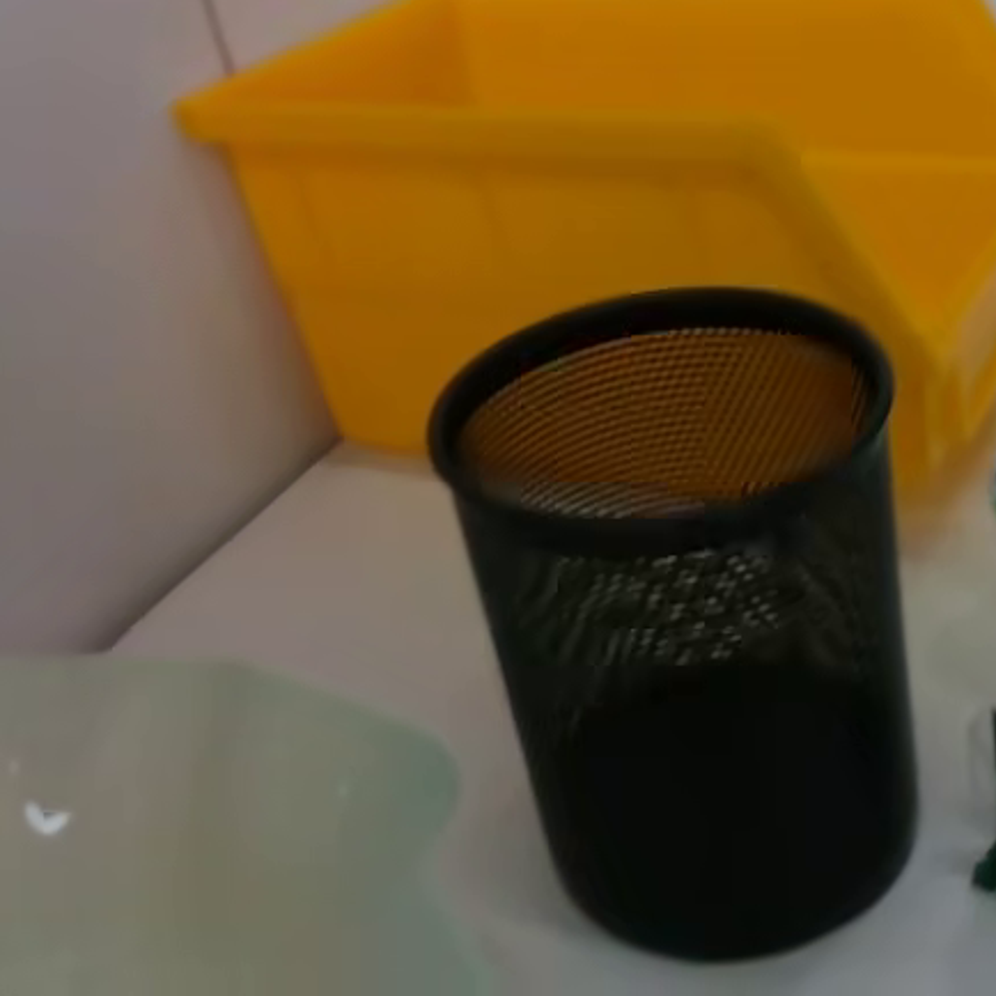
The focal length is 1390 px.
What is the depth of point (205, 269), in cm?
40.4
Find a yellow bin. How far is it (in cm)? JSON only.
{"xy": [503, 152], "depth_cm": 35.1}
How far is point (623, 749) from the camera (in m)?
0.24
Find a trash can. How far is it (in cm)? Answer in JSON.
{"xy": [662, 462], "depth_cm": 29.1}
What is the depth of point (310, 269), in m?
0.41
